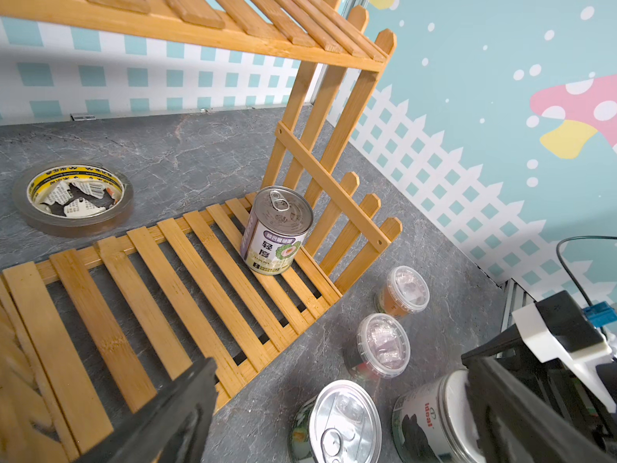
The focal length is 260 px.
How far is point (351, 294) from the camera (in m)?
0.419
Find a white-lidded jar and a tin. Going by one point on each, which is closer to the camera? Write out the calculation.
White-lidded jar: at (402, 297), depth ~ 37.3 cm
Tin: at (281, 216), depth ~ 31.3 cm
Compare the depths: 31.3 < 37.3
Answer: tin
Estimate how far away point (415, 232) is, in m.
0.610
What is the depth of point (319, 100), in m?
0.301
